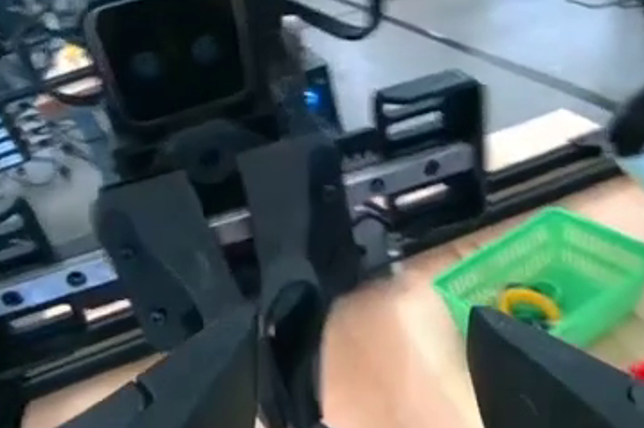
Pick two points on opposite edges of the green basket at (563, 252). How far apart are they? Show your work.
Physical size ~ 12.3 cm
Edge pixels: (519, 226), (592, 342)
Size in the image = sqrt((592 - 519)**2 + (342 - 226)**2) = 137 px
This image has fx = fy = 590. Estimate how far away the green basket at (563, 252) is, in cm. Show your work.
Depth = focal length * physical size / size in the image = 590 * 12.3 / 137 = 53.0 cm
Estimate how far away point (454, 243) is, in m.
0.632
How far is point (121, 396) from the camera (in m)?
0.068
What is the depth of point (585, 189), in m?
0.652
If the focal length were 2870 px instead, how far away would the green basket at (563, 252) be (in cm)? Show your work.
Depth = focal length * physical size / size in the image = 2870 * 12.3 / 137 = 257.7 cm
